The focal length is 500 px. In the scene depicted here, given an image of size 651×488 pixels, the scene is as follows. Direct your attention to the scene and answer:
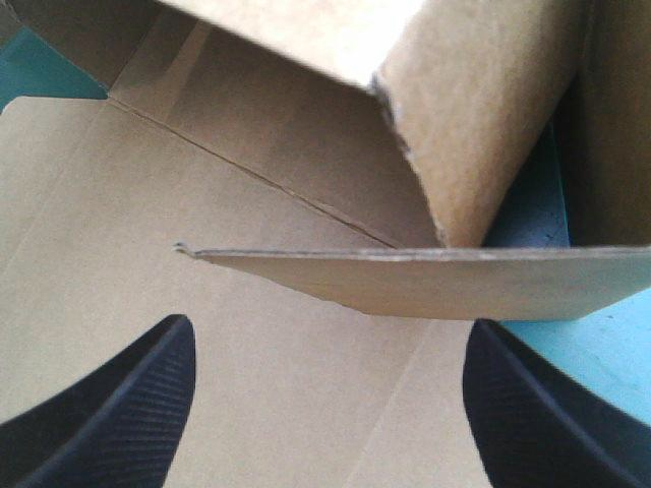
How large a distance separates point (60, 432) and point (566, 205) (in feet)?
0.763

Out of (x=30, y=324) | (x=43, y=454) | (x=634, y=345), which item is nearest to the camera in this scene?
(x=43, y=454)

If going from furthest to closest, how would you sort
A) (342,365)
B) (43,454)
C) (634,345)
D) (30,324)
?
(30,324), (342,365), (634,345), (43,454)

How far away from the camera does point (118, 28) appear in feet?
1.118

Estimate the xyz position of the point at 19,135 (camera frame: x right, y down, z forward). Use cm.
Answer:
(-22.0, -6.1, 36.7)

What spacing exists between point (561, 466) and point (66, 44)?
34.5cm

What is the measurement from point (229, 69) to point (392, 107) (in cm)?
26.7

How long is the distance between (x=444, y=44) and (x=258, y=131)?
230 millimetres

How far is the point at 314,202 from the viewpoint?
0.928 feet

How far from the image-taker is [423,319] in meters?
0.252

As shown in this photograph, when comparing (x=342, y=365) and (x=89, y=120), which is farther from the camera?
(x=89, y=120)

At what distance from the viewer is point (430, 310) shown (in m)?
0.209

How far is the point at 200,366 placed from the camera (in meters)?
0.285

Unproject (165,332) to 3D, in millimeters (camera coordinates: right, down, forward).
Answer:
(-33, 24, 106)

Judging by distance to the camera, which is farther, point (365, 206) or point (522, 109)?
point (365, 206)

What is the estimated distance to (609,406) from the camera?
8.3 centimetres

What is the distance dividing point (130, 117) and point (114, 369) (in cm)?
28.0

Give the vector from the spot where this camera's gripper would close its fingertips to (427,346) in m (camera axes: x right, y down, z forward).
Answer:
(0.050, 0.030, 0.126)

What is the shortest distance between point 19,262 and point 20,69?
150 mm

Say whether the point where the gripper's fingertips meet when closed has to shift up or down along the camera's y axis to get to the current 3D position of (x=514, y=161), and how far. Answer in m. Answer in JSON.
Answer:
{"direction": "up", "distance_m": 0.049}

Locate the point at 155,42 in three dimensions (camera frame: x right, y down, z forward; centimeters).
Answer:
(-11.5, -12.2, 34.6)

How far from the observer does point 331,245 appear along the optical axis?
0.275 metres

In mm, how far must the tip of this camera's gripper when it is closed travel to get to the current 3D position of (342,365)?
144

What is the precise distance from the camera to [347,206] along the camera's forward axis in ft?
0.909

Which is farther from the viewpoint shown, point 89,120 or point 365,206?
point 89,120

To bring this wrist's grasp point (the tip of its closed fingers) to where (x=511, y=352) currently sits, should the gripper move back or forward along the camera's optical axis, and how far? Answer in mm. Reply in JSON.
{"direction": "back", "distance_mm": 22}

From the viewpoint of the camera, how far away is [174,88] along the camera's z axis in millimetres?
332
